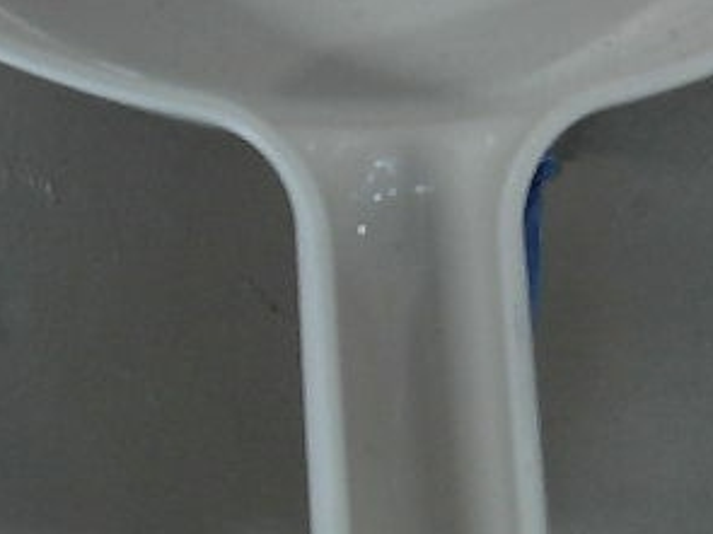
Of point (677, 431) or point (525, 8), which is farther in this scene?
point (677, 431)

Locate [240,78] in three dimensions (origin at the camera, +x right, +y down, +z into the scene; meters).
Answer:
(-0.021, -0.034, 0.206)

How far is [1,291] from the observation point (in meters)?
0.229

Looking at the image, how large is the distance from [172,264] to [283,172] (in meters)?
0.090

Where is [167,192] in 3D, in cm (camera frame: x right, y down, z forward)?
(-3.8, -1.5, 23.0)

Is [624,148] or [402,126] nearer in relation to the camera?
[402,126]

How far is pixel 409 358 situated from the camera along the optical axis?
145 millimetres

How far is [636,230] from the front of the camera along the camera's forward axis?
234 millimetres

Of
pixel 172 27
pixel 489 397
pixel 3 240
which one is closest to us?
pixel 489 397

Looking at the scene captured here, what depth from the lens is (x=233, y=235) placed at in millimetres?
231

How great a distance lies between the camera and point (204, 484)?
233mm

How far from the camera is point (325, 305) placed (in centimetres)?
14.1

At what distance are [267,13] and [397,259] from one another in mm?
82

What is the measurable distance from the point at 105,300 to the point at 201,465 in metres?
0.040

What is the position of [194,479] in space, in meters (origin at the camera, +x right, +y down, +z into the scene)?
(-0.034, 0.045, 0.233)

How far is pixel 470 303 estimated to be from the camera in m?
0.145

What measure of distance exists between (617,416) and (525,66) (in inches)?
3.05

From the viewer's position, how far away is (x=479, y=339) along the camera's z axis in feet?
0.470

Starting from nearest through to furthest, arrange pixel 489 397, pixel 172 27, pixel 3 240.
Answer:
pixel 489 397, pixel 172 27, pixel 3 240

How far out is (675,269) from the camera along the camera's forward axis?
23.5cm

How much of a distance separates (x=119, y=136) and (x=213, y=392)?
5.6 cm

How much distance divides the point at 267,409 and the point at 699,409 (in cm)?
9.1

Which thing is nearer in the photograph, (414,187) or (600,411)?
(414,187)
